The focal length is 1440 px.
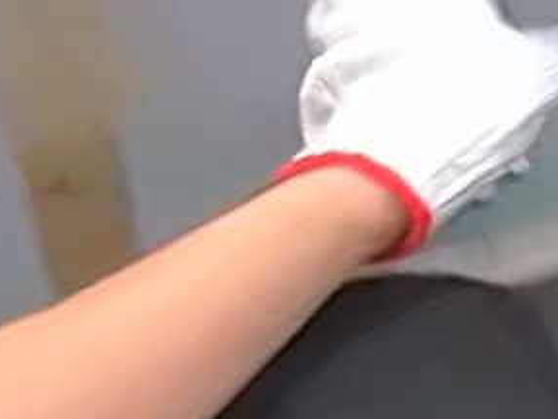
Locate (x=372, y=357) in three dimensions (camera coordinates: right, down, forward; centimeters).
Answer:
(3.8, 6.1, 58.8)

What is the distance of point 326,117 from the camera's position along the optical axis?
1.888 feet

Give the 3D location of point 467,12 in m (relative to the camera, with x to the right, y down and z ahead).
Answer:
(0.072, -0.075, 0.551)

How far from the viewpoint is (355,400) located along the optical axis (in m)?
0.577

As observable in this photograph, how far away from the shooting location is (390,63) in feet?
1.821

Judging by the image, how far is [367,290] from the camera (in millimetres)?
597

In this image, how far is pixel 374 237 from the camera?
522mm

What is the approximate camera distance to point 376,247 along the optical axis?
1.726ft

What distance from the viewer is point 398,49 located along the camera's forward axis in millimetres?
553

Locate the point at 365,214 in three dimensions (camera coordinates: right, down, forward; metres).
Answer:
(0.031, 0.002, 0.515)

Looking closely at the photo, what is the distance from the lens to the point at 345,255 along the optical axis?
0.522 meters

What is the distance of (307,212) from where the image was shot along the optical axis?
0.512 metres
